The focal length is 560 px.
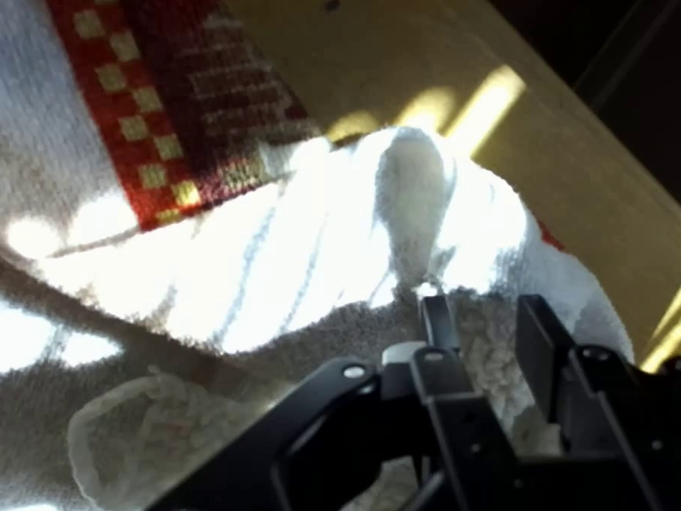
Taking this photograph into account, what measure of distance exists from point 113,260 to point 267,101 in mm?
63

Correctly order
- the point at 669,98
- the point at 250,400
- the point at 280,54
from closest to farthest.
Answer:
1. the point at 280,54
2. the point at 250,400
3. the point at 669,98

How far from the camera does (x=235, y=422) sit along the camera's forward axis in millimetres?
185

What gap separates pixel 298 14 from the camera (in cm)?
16.2

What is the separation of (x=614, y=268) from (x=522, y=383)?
2.89 inches

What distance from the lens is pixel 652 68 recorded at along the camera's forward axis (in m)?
0.852

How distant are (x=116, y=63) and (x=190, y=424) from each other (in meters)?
0.107

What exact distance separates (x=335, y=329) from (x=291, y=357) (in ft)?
0.055

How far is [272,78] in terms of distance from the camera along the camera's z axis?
0.530 ft

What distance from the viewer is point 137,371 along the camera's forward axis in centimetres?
17.6

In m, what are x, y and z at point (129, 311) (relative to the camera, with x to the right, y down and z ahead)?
(-0.061, 0.016, 0.168)

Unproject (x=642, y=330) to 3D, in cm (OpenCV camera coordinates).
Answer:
(13.2, 3.3, 23.2)

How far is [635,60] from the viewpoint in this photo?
35.33 inches

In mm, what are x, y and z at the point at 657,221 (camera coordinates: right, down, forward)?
(129, -14, 217)

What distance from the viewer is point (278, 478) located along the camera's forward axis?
90 millimetres

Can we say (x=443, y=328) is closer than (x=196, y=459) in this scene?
Yes

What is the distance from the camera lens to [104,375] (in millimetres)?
175

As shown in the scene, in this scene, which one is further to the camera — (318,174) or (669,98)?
(669,98)

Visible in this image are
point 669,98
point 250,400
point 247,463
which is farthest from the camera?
point 669,98

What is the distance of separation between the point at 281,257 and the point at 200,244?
2.4 centimetres

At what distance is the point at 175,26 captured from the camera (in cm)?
15.0

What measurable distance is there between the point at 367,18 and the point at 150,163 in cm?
7.6
